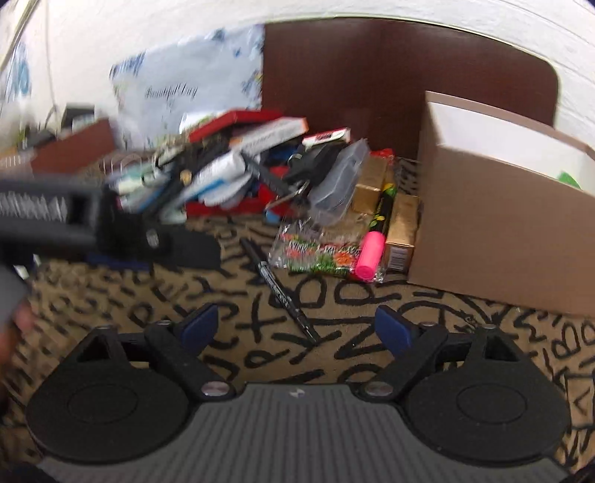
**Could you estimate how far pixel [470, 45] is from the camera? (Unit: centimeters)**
About 26.1 cm.

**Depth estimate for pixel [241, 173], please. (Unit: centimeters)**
About 30.4 cm.

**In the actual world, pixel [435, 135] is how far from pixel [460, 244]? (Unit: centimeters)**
About 7.9 cm.

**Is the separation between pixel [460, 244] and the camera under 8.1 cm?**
No.

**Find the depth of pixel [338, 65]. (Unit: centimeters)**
About 36.3 cm.

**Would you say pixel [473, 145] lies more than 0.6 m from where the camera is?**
No.

